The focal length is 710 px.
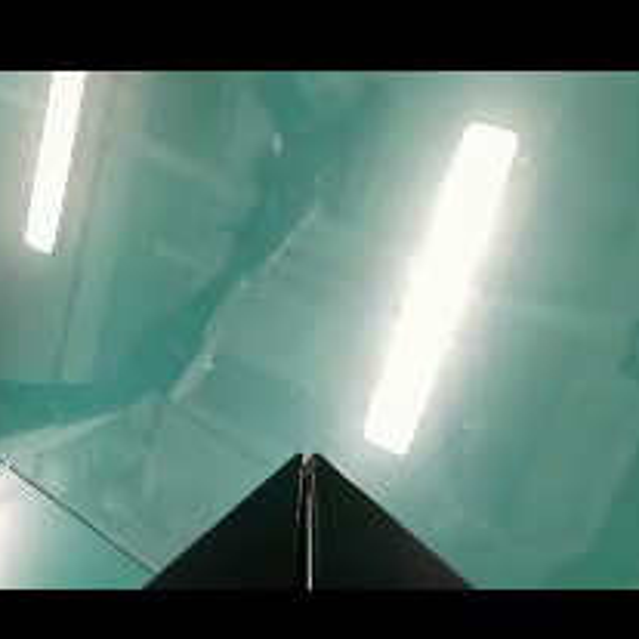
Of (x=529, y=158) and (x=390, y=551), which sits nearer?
(x=390, y=551)

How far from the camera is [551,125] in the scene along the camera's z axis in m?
0.351

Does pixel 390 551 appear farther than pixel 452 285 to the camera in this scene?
No

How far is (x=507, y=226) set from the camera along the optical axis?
0.365m

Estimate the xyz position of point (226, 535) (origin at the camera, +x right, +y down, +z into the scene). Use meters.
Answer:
(-0.016, 0.037, 0.118)

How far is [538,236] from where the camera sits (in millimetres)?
357

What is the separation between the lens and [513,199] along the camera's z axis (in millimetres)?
362

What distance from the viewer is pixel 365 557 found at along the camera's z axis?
0.363 feet

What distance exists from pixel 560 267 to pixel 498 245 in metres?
0.032

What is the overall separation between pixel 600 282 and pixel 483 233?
6.1cm

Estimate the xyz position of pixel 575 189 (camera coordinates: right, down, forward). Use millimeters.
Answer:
(120, -60, 348)

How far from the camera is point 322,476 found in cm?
14.8

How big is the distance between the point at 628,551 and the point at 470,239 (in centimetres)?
17.4

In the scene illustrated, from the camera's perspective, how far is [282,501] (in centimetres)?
13.4

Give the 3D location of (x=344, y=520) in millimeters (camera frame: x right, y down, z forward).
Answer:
(4, 36, 126)

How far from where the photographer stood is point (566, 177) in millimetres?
350

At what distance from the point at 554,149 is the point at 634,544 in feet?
0.642

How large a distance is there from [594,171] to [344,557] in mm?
284

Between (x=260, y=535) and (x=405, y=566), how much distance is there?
0.084 ft

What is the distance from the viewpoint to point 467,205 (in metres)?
0.373
